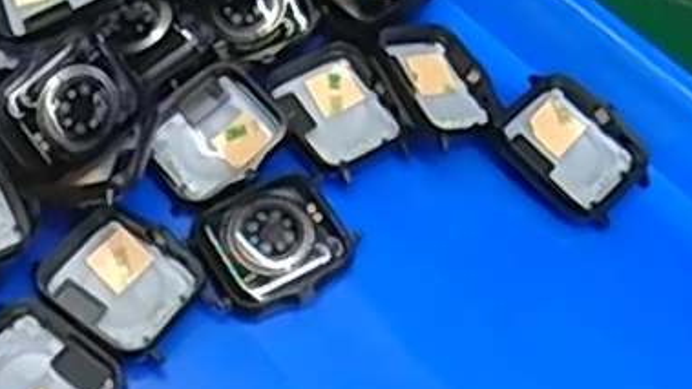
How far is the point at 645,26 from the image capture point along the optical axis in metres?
0.425

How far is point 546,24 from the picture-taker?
1.257 feet

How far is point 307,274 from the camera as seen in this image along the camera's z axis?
32.5 centimetres

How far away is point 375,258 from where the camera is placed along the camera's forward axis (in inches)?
13.32

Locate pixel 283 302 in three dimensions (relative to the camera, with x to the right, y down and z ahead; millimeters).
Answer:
(-19, 32, 325)

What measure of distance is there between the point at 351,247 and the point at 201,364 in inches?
2.23

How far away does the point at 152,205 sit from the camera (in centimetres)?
33.8

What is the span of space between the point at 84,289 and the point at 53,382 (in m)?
0.029

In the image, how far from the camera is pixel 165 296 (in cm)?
31.9

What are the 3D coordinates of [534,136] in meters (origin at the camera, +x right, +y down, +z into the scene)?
(0.060, -0.019, 0.358)

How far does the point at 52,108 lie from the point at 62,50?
1.8 cm

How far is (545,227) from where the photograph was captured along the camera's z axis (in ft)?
1.139

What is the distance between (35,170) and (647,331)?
0.186 m

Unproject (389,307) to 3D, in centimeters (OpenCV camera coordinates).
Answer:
(1.3, 3.4, 33.3)

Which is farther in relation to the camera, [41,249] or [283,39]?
[283,39]

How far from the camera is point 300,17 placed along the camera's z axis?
1.173 ft

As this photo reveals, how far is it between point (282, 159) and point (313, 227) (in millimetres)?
27

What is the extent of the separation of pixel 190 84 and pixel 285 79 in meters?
0.032

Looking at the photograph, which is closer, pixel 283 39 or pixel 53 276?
pixel 53 276

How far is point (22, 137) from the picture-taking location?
11.97 inches

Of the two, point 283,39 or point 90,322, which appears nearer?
point 90,322
